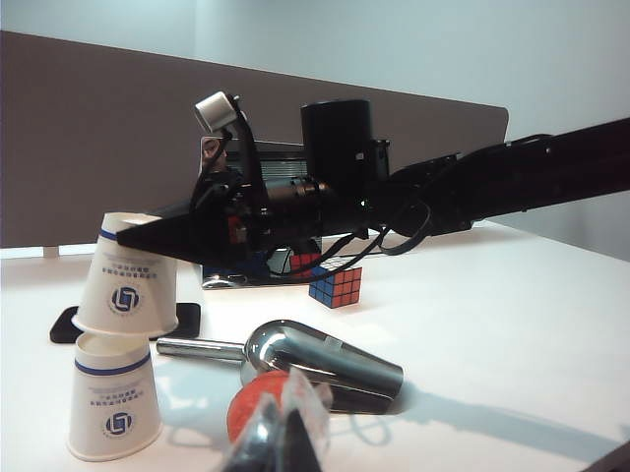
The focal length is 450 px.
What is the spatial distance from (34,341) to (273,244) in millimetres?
328

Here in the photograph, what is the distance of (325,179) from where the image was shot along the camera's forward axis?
0.367 m

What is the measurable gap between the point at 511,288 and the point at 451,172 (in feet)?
1.881

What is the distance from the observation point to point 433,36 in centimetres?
179.3

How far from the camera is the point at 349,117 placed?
356mm

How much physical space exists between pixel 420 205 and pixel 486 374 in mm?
289

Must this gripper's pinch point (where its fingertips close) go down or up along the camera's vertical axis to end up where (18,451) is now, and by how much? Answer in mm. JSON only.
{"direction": "down", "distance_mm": 127}

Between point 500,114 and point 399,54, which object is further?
point 399,54

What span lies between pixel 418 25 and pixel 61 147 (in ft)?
5.263

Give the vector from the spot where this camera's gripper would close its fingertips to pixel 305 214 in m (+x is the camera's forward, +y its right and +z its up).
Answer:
(0.263, -0.005, 0.056)

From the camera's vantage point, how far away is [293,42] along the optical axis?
9.473 feet

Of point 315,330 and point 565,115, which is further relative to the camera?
point 565,115

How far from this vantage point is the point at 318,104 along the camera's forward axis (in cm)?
35.7

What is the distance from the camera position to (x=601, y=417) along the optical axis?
1.523ft

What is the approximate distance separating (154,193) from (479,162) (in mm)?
629

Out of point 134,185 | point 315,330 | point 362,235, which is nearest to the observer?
point 362,235

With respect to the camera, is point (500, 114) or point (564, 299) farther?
point (500, 114)

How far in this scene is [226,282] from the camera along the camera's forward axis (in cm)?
69.9

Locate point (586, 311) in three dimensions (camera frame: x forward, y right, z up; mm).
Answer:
(754, 441, -124)

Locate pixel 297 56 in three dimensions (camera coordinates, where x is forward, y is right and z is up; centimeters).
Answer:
(285.1, -16.4, 115.3)

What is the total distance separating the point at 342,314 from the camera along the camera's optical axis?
642 mm

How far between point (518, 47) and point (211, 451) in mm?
1530

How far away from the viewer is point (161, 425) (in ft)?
1.267

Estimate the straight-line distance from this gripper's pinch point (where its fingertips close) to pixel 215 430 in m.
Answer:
0.329

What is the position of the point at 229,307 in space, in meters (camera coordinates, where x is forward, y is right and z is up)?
(0.630, -0.132, -0.099)

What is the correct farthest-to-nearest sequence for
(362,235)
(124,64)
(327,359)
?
(124,64)
(327,359)
(362,235)

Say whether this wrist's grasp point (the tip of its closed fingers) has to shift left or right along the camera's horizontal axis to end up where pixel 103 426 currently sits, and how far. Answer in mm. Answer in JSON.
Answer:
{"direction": "left", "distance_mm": 155}
